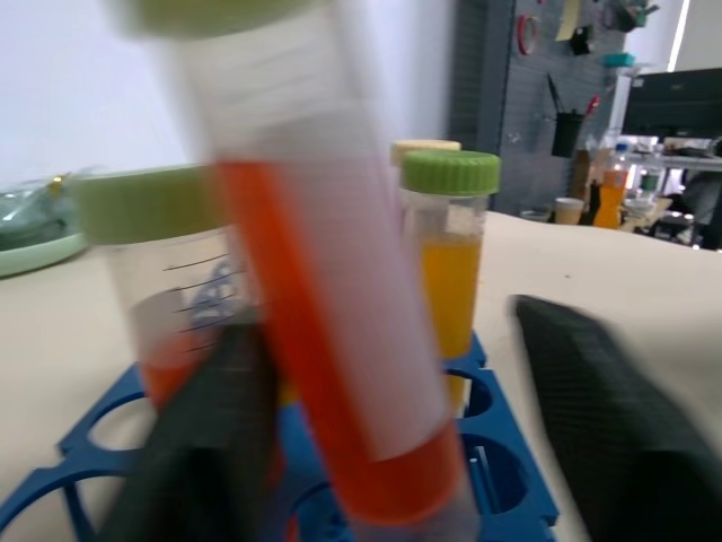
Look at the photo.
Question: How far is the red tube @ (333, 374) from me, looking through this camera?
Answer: 7.7 cm

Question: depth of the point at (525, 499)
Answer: 10.5 cm

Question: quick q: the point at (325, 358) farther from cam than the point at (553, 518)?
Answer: No

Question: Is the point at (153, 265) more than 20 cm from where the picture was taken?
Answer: No

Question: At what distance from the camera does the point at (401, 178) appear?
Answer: 15.9 cm

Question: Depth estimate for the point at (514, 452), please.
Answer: 12.1 cm

